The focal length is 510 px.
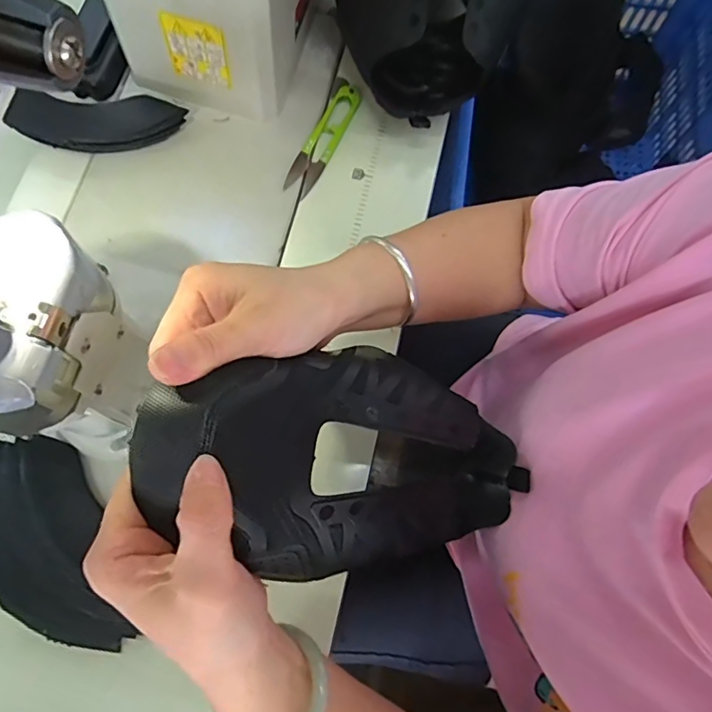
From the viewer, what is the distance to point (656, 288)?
26.5 cm

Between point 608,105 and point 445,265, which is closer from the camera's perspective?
point 445,265

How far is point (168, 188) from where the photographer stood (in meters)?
0.439

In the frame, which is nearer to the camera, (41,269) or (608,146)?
(41,269)

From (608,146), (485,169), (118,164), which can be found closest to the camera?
(118,164)

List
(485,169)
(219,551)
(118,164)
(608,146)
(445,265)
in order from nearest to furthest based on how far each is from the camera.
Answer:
(219,551)
(445,265)
(118,164)
(485,169)
(608,146)

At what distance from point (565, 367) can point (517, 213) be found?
0.403 ft

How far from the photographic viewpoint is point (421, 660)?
19.34 inches

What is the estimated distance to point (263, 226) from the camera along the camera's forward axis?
449 millimetres

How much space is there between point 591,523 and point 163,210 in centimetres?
39.4

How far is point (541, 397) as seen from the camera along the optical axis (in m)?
0.344

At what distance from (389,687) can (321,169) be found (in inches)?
23.48

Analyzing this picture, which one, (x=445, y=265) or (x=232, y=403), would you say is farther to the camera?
(x=445, y=265)

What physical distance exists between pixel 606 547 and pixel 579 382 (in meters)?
0.095

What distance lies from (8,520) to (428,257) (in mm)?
333

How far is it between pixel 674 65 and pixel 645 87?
0.185ft

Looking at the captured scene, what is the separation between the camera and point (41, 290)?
231 millimetres

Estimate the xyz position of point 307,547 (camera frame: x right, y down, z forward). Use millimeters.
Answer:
(-25, 100, 268)

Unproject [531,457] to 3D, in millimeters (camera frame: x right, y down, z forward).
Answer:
(116, 67, 340)

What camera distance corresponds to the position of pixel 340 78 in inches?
19.28

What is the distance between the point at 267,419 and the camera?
9.78 inches

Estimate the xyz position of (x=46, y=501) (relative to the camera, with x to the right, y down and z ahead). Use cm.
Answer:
(-21.5, 10.1, 35.6)

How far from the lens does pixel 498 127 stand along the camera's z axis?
2.757ft
